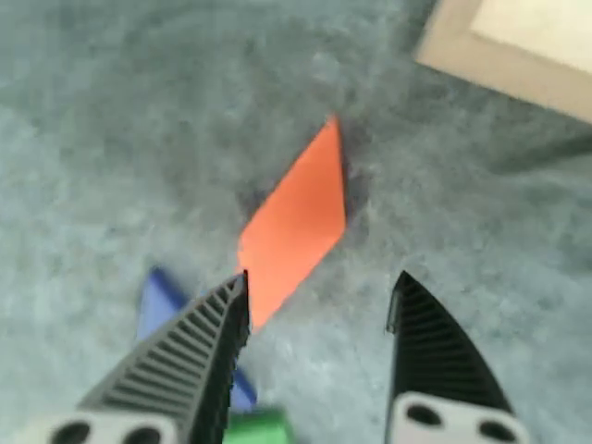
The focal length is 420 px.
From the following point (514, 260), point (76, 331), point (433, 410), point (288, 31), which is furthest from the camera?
point (76, 331)

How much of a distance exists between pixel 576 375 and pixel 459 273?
6.6cm

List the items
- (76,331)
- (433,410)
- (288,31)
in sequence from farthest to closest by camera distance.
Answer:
(76,331)
(288,31)
(433,410)

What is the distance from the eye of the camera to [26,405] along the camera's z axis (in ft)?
0.608

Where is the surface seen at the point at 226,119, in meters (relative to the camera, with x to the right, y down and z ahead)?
(-0.018, -0.028, 0.123)

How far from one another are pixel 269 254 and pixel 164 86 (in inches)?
2.26

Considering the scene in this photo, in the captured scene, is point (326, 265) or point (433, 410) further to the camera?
point (326, 265)

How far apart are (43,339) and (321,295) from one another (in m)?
0.110

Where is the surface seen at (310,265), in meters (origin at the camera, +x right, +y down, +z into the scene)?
(0.007, 0.015, 0.127)

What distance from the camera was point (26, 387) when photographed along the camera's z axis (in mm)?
179

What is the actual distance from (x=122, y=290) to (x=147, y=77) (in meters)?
0.075

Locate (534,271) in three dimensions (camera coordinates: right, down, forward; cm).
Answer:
(8.0, 1.8, 13.7)

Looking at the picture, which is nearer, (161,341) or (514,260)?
(161,341)

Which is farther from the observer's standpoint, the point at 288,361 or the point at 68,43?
the point at 288,361

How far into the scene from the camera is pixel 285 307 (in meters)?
0.147

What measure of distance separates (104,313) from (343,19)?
0.127 meters

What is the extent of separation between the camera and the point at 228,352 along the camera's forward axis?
0.327ft

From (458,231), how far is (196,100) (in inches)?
3.51

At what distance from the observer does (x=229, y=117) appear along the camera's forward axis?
12.3cm

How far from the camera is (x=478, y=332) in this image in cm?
14.9

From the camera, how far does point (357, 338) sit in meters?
0.153

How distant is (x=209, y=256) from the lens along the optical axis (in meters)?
0.140

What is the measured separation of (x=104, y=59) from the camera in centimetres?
11.8
